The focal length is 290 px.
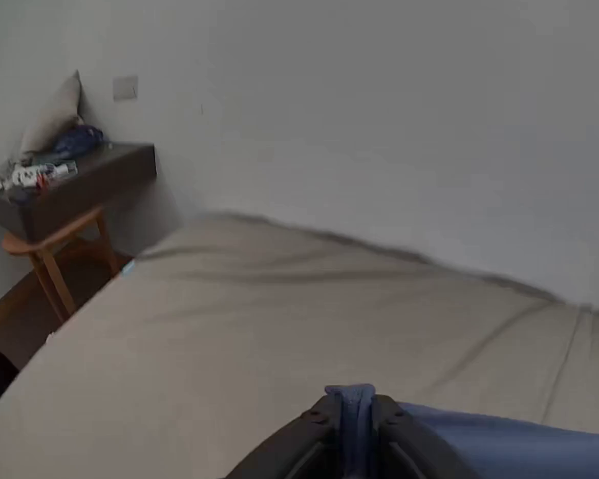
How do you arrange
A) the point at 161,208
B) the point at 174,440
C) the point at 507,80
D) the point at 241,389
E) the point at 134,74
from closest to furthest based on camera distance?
1. the point at 174,440
2. the point at 241,389
3. the point at 507,80
4. the point at 134,74
5. the point at 161,208

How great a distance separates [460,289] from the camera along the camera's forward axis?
0.757 metres

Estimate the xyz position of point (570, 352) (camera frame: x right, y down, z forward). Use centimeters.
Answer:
(73.8, 30.1, 51.4)

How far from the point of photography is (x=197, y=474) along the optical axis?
33.1cm

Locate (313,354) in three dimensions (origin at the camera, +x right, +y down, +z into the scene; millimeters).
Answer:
(22, 229, 551)

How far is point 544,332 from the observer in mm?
593

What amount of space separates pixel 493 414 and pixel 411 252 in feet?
1.937

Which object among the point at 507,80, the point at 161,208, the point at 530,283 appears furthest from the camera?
the point at 161,208

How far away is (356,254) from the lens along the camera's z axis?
88.4 cm

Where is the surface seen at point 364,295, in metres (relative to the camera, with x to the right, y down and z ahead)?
(0.164, 0.143, 0.719)

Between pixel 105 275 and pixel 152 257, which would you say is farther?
pixel 105 275

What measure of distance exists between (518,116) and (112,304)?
1177 millimetres

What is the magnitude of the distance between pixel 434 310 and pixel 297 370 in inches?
15.60

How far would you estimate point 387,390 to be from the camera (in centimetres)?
47.4

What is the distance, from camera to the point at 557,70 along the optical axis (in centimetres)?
48.8

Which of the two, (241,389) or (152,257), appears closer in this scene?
(241,389)

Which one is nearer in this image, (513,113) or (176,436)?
(176,436)

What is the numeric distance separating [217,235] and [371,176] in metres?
0.519

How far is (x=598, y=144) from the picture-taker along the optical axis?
0.508m

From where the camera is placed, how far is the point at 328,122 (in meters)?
0.821

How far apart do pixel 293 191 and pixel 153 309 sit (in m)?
0.566

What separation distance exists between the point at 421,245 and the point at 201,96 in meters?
0.911

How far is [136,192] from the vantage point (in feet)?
4.103
